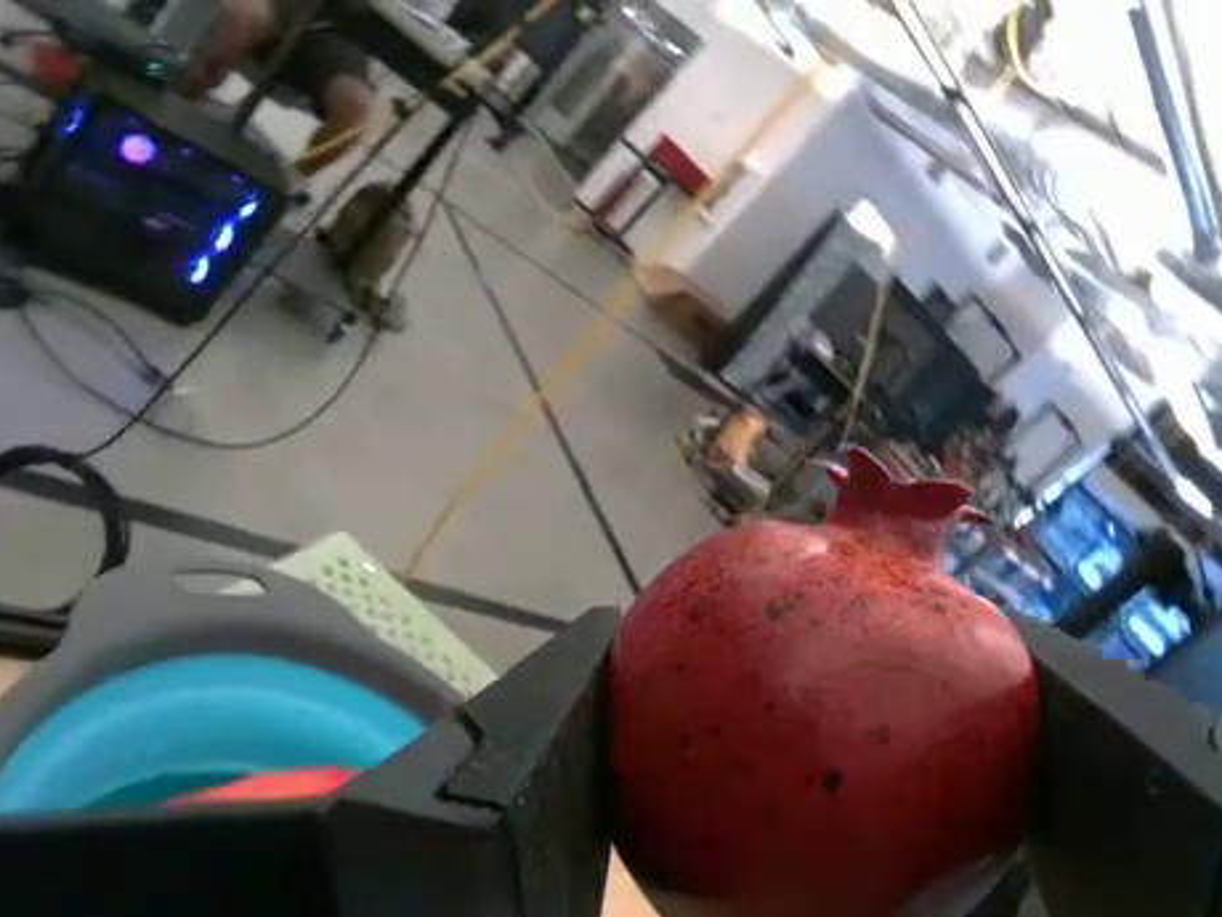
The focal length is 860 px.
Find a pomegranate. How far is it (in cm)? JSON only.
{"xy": [822, 692], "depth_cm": 7.6}
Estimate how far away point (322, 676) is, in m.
0.326
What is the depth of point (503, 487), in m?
3.142
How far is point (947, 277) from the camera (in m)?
5.198
